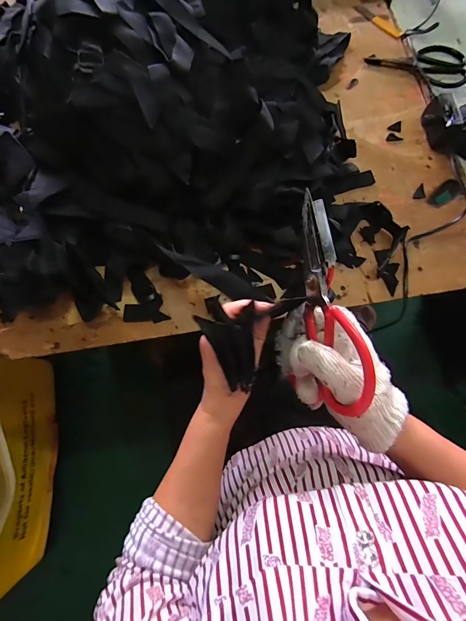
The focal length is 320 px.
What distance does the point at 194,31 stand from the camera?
391mm

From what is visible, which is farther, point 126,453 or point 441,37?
point 126,453

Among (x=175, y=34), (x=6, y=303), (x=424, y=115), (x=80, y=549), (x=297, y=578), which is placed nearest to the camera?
(x=297, y=578)

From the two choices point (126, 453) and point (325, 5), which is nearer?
point (325, 5)

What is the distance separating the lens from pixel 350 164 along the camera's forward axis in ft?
1.690

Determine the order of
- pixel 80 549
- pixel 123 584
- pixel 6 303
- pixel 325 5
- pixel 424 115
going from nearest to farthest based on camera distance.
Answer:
pixel 123 584 < pixel 6 303 < pixel 424 115 < pixel 325 5 < pixel 80 549

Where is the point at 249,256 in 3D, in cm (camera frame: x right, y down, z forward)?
(2.5, -8.5, 49.0)

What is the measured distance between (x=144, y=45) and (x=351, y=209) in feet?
1.177

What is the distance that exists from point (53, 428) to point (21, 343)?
71.1 centimetres

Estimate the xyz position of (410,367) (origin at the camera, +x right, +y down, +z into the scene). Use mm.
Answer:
(610, 192, 1123)

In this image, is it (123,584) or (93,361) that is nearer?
(123,584)

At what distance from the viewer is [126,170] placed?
400 mm

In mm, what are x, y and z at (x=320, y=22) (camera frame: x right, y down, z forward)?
(167, -551, 582)

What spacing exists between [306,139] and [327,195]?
0.090 m

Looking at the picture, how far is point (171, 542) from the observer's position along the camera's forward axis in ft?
1.040

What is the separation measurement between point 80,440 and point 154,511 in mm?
968

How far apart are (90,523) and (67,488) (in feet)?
0.448

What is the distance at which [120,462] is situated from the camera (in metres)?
1.173

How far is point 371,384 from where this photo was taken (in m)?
0.272

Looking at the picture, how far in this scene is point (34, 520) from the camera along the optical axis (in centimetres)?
92.8

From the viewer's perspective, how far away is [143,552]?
0.316 m

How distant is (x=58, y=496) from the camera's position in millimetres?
1093

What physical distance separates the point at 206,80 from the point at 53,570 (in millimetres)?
1371
